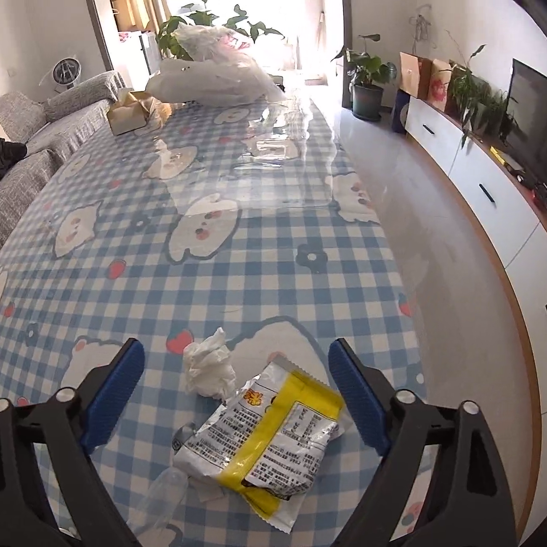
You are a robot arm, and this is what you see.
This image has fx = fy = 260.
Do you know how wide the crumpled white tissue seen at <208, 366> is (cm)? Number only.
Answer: 3.3
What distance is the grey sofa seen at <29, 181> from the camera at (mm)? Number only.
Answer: 770
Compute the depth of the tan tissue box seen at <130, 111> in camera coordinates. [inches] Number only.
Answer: 18.9
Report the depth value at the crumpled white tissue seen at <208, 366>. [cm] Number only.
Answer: 15.9
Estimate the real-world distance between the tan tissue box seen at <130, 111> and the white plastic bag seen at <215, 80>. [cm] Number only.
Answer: 20.8
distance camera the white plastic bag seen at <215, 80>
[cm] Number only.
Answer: 45.5
